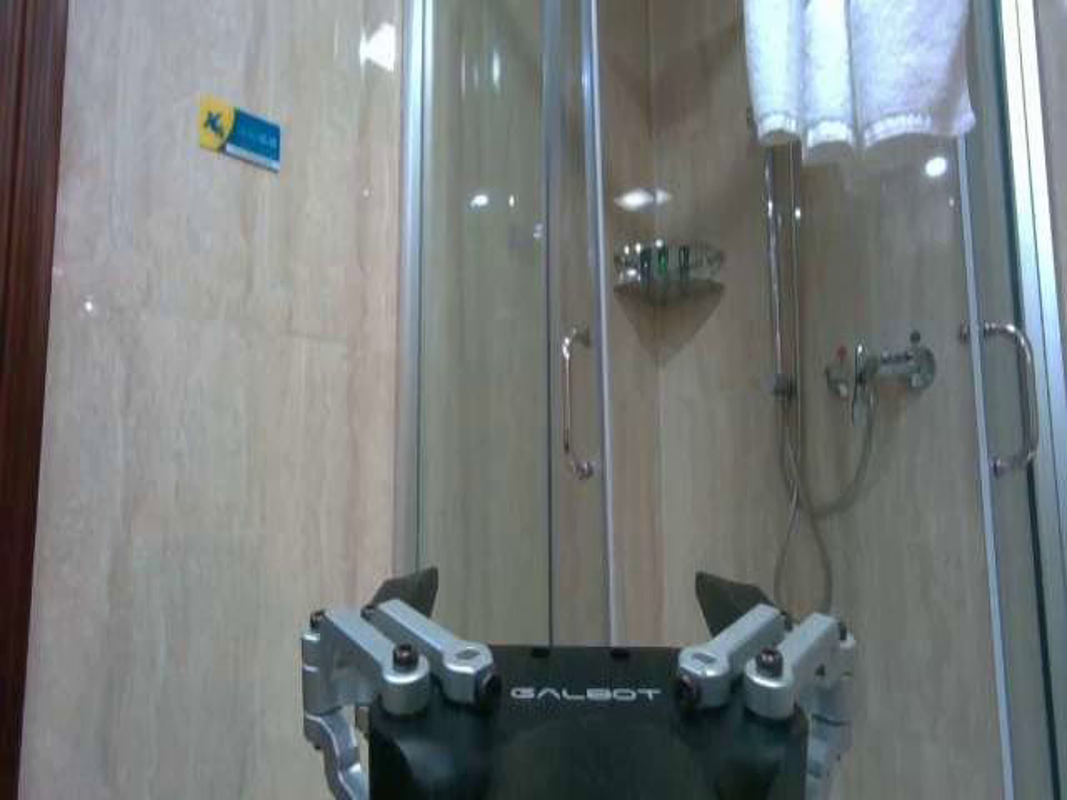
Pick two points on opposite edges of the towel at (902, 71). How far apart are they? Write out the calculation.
Physical size ≈ 11.1 cm
Endpoints: (852, 74), (965, 68)
Size in the image = √((965 - 852)² + (74 - 68)²) = 113 px
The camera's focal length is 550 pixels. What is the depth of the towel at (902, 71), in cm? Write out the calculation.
Distance from the camera = focal length · physical size / size in the image = 550 · 11.1 / 113 = 54.0 cm
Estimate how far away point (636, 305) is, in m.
1.516
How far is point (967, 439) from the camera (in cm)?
105.0
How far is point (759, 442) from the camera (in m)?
1.349
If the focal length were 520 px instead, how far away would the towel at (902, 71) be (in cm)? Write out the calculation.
Distance from the camera = focal length · physical size / size in the image = 520 · 11.1 / 113 = 51.1 cm
